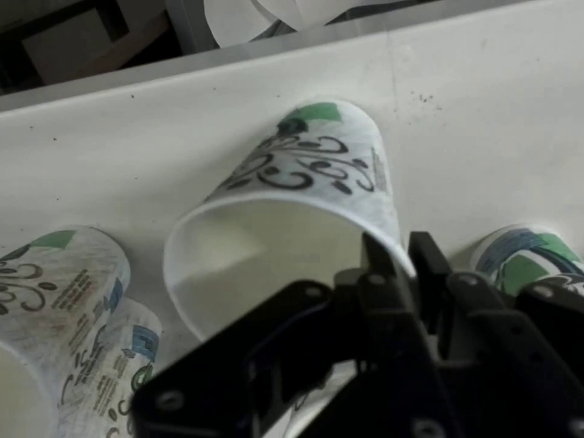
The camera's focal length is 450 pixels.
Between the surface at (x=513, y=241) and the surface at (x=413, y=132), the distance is 8.6 cm.
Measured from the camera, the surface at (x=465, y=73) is 21.3 cm away.
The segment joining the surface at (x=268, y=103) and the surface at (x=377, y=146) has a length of 6.5 cm.
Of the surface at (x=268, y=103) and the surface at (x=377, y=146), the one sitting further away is the surface at (x=268, y=103).
